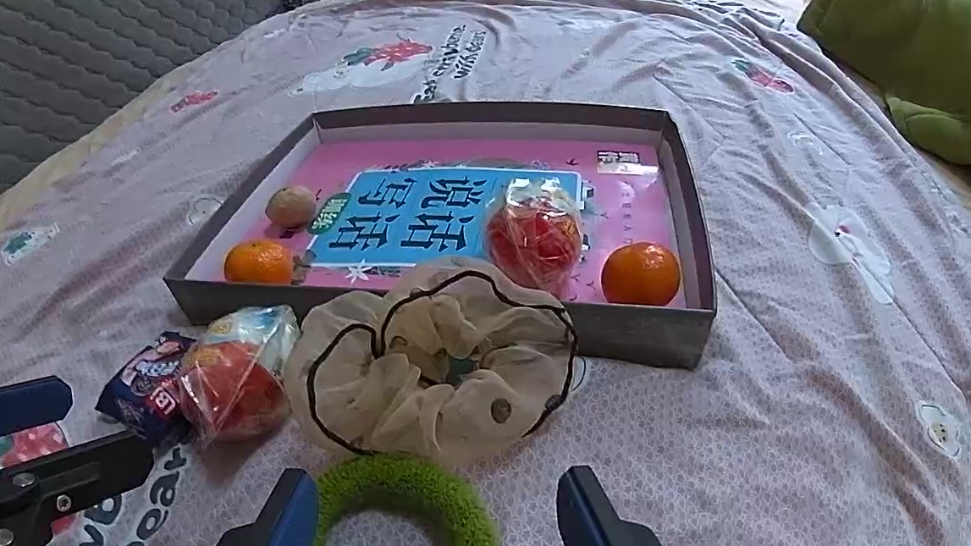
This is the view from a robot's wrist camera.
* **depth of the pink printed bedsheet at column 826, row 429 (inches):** 7.3
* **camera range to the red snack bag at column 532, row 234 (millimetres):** 234
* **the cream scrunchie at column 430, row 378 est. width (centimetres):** 7.5
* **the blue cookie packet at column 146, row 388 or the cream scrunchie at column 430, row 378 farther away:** blue cookie packet
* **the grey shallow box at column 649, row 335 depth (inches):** 8.7
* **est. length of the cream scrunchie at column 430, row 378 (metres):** 0.111
